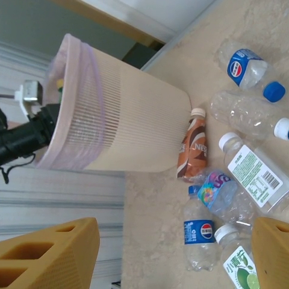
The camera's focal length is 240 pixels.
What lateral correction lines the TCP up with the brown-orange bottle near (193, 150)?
1.4 in right.
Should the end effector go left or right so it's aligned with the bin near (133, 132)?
Left.
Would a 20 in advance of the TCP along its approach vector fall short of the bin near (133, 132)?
No.
